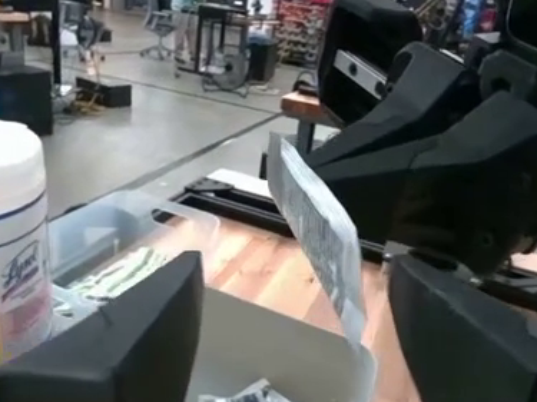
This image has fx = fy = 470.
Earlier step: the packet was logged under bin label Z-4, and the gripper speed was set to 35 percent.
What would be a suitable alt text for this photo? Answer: A black robot gripper holds a thin, pale packet above a tray in a workshop.
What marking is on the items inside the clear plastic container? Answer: They have green and white stripes.
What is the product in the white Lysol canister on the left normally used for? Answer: Cleaning and disinfecting surfaces
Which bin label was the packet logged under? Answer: The packet was logged under bin label Z-4.
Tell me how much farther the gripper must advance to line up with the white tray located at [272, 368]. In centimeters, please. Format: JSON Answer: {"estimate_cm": 21.8}
